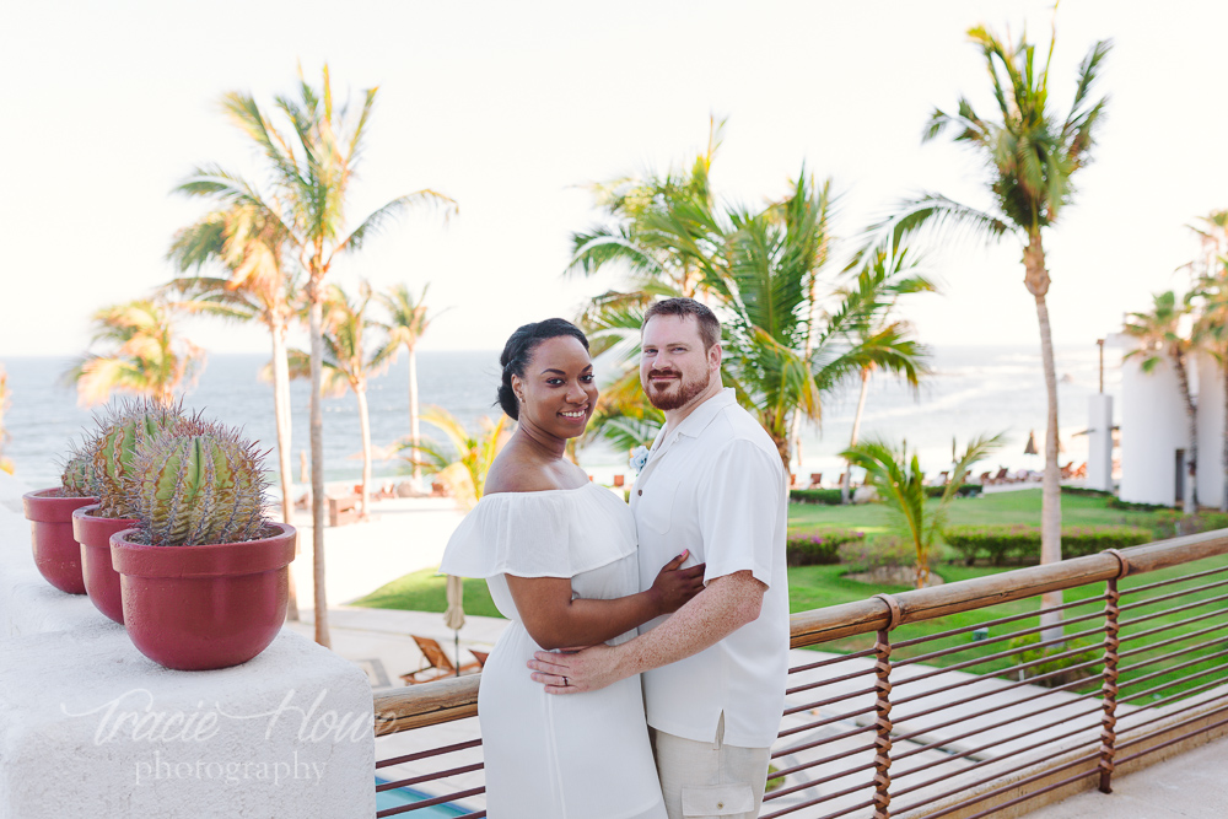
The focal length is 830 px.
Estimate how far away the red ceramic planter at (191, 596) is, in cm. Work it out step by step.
Endpoints: (110, 548), (295, 548)
Physical size ≈ 27.5 cm
Size in the image = 295 - 110 = 185 px
Depth = focal length · physical size / size in the image = 830 · 27.5 / 185 = 123.4 cm
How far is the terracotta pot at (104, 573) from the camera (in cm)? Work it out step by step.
Endpoints: (132, 518), (117, 622)
Physical size ≈ 18.7 cm
Size in the image = √((132 - 117)² + (622 - 518)²) = 105 px
Depth = focal length · physical size / size in the image = 830 · 18.7 / 105 = 147.8 cm
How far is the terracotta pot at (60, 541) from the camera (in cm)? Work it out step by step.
Endpoints: (59, 487), (59, 589)
Physical size ≈ 21.5 cm
Size in the image = 589 - 487 = 102 px
Depth = focal length · physical size / size in the image = 830 · 21.5 / 102 = 175.0 cm
